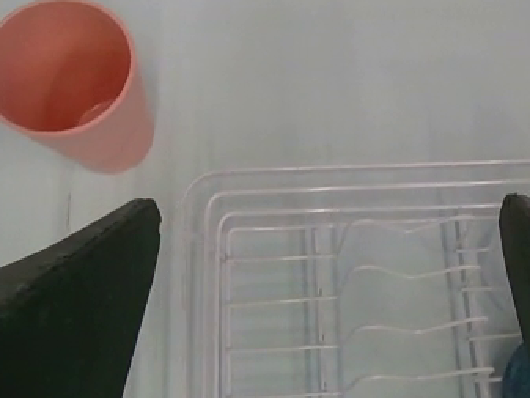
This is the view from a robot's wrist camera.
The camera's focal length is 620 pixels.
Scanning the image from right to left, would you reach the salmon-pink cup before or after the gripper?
after
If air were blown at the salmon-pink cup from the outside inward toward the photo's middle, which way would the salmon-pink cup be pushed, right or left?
right
